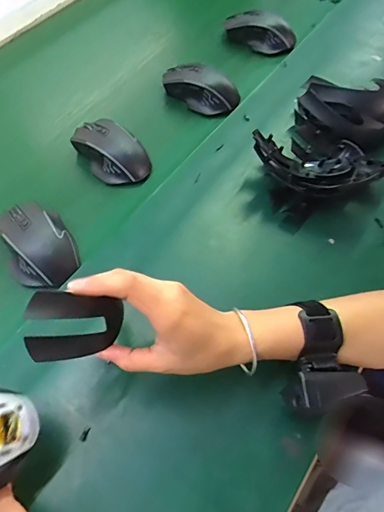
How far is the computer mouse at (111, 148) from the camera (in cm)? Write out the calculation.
Endpoints: (91, 122), (134, 183)
Physical span ≈ 9.9 cm
Apparent span = √((134 − 91)² + (183 − 122)²) = 75 px
Focal length ≈ 410 px
Distance from the camera = focal length × physical span ÷ apparent span = 410 × 9.9 ÷ 75 = 54.1 cm
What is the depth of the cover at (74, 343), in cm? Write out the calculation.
Endpoints: (24, 316), (124, 316)
Physical span ≈ 7.6 cm
Apparent span = 124 − 24 = 100 px
Distance from the camera = focal length × physical span ÷ apparent span = 410 × 7.6 ÷ 100 = 31.2 cm
